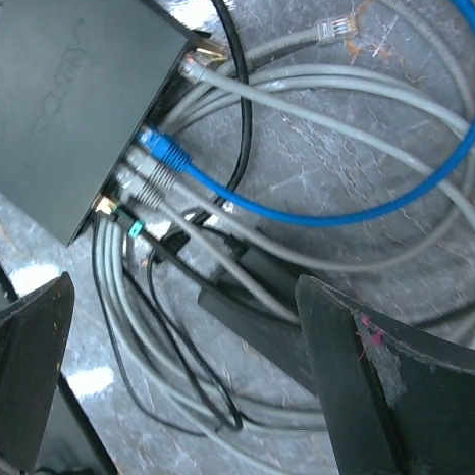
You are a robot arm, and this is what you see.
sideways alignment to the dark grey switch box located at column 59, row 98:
Left: 7.3 centimeters.
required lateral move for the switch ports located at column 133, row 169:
Left.
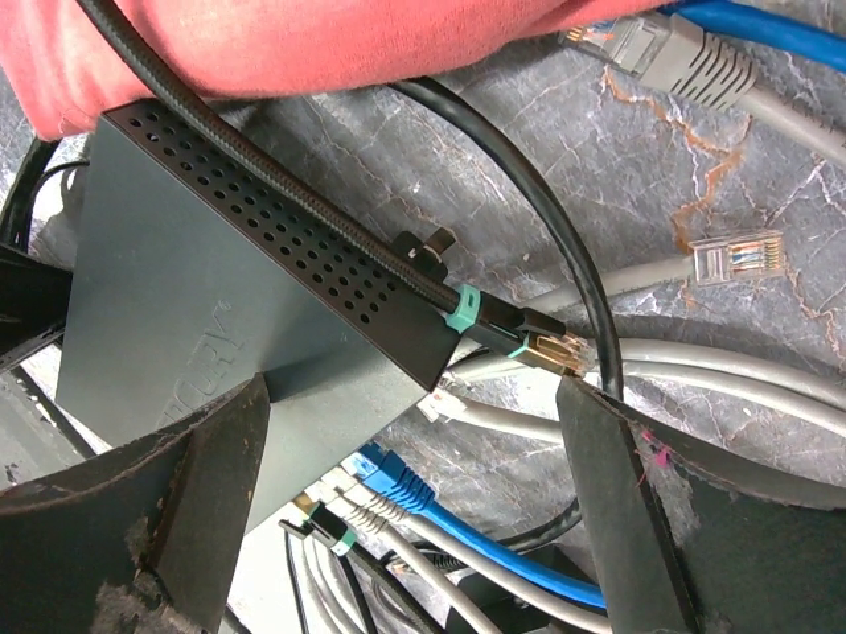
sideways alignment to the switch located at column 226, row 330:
Left: 5.3 centimeters.
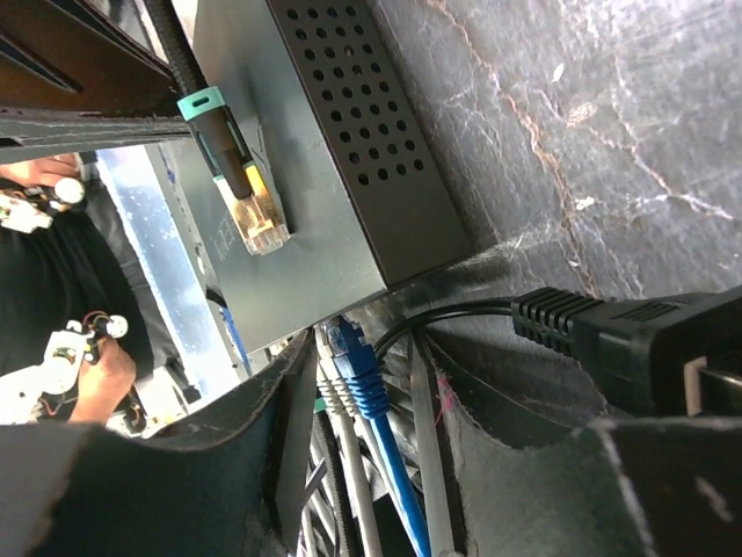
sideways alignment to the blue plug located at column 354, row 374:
Left: 0.3 centimeters.
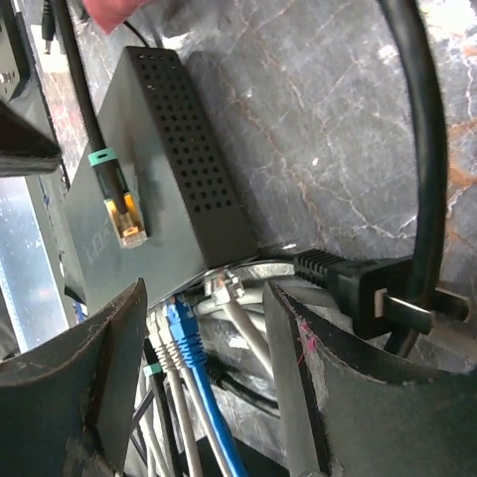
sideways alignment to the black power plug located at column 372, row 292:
Right: 4.7 centimeters.
